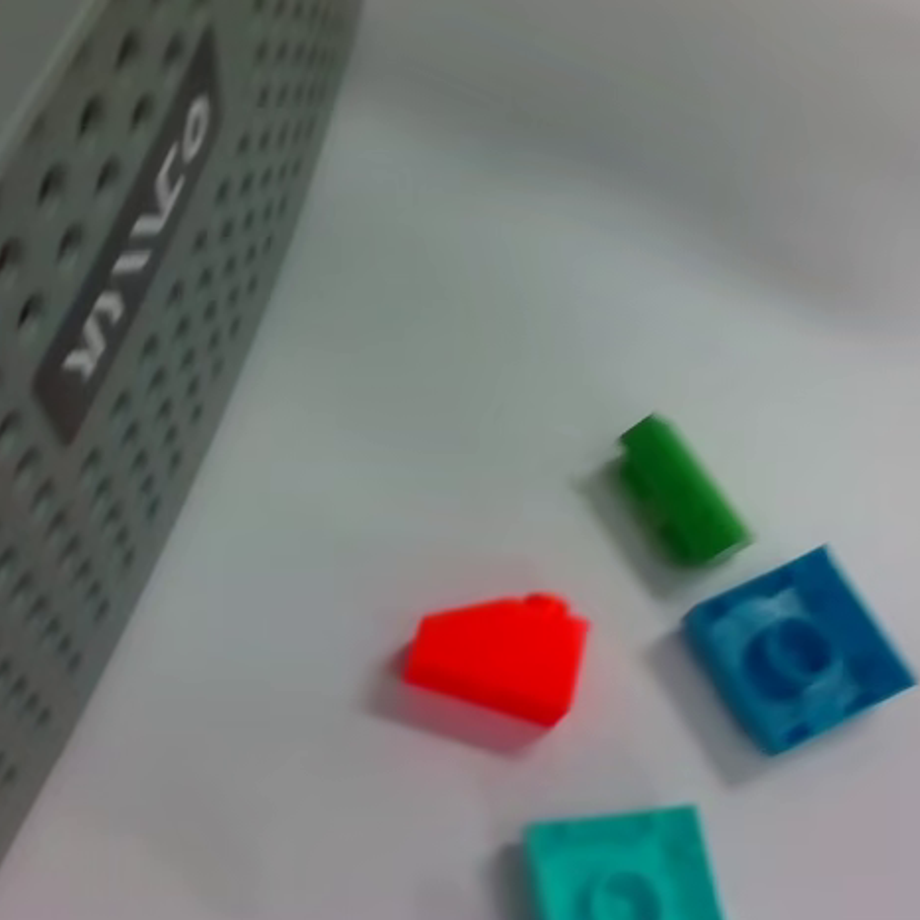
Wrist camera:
Question: Give me a length estimate for the dark red block @ (504,656). [meters]
Answer: Maybe 0.031 metres.

Question: I'd like to know which is nearer the camera: the black rectangular label or the green block @ (613,879).
Answer: The black rectangular label is closer.

Question: Give your best guess for how wide the dark red block @ (504,656) is. [meters]
Answer: Close to 0.022 metres.

